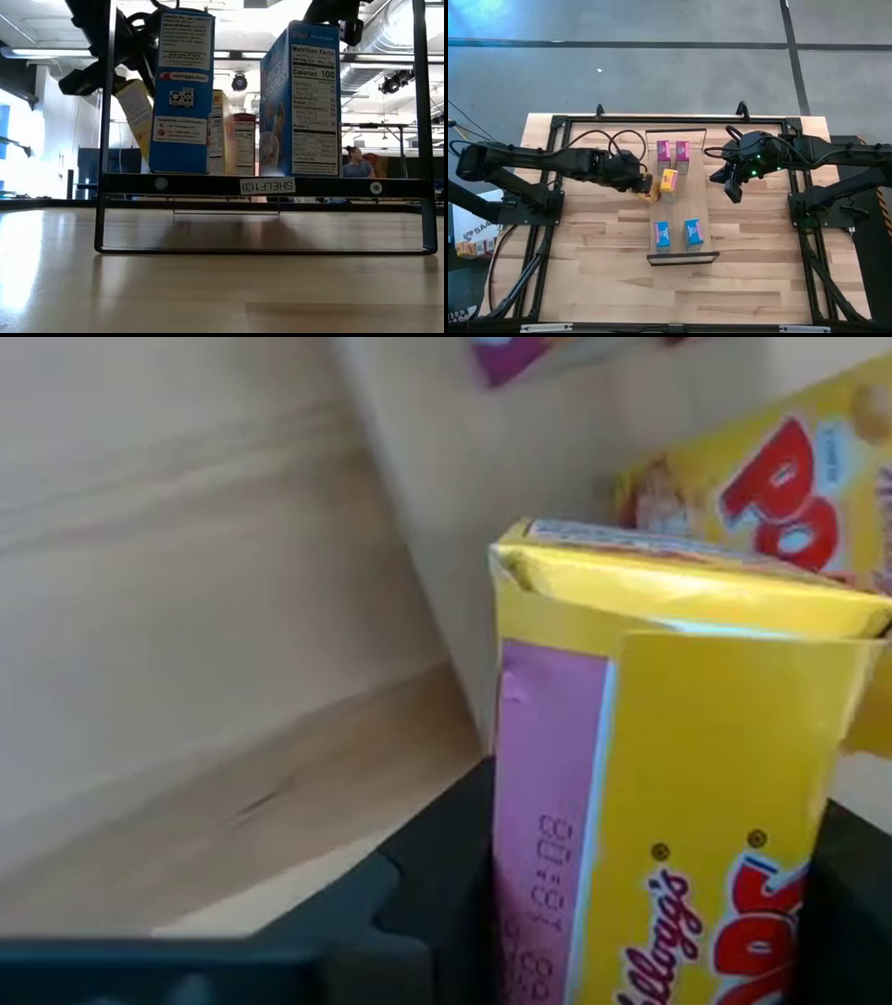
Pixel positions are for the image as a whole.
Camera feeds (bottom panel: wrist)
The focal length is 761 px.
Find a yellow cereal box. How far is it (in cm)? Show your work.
Location: (661, 818)
Edges: (495, 800), (825, 800)
Apparent span = 825 - 495 = 330 px
True span ≈ 3.1 cm
Depth = focal length × true span / apparent span = 761 × 3.1 / 330 = 7.1 cm
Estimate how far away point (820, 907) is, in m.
0.074
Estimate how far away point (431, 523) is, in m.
0.205
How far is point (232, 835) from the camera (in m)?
0.223
